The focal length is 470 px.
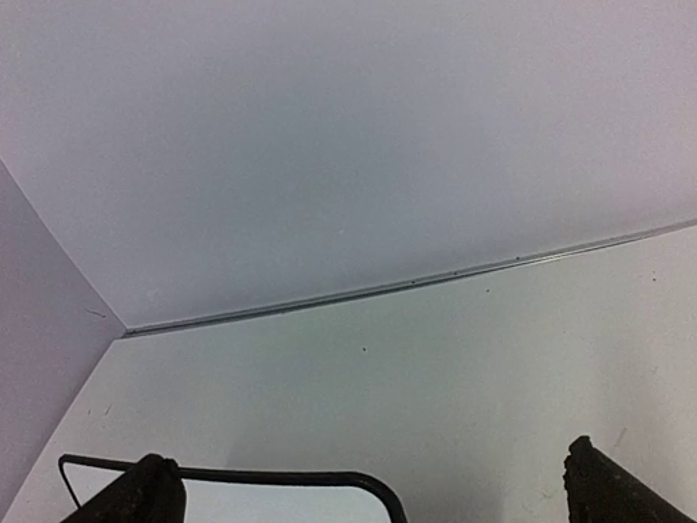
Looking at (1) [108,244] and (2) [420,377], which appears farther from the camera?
(1) [108,244]

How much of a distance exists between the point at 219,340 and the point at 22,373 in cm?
43.0

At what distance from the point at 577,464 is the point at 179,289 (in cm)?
83.9

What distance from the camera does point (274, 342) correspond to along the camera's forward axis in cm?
67.1

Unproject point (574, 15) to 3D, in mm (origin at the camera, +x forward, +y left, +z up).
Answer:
(394, -230, 252)

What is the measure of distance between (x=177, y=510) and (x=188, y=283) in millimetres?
774

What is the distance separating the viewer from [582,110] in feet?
1.496

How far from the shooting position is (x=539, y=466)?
35.3 centimetres

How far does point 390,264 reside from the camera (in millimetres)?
671

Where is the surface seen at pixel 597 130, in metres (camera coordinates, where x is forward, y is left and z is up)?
(0.465, -0.283, 0.148)

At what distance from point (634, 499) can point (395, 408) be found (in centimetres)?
42.9

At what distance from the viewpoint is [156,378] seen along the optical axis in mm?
737

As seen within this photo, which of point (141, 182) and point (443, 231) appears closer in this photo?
point (443, 231)

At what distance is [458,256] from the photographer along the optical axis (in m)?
0.630

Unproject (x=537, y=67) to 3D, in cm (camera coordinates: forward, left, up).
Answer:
(44.1, -20.1, 20.8)

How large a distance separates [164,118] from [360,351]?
0.419 metres

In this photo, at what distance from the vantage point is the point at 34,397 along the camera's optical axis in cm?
74.9

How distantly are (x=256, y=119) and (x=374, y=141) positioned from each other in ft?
0.510

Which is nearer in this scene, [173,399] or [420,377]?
[420,377]

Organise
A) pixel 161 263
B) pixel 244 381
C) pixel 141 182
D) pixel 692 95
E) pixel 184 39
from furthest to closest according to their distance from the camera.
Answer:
pixel 161 263, pixel 141 182, pixel 244 381, pixel 184 39, pixel 692 95

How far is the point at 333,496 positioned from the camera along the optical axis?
207 millimetres

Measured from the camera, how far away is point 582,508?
0.275ft

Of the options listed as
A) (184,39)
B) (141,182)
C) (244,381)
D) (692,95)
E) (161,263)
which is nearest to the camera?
(692,95)
